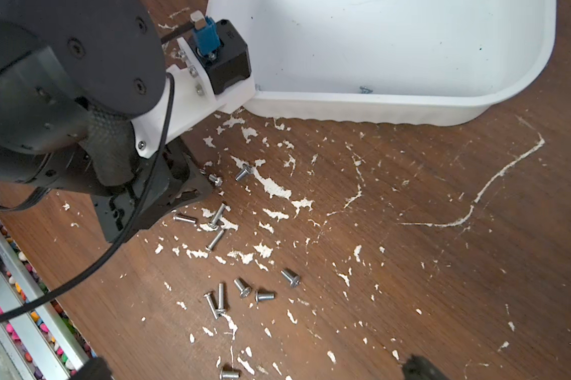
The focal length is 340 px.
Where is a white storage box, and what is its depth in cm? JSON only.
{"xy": [387, 2], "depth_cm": 31.1}
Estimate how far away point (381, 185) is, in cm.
28.2
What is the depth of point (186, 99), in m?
0.21
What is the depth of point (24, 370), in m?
0.33
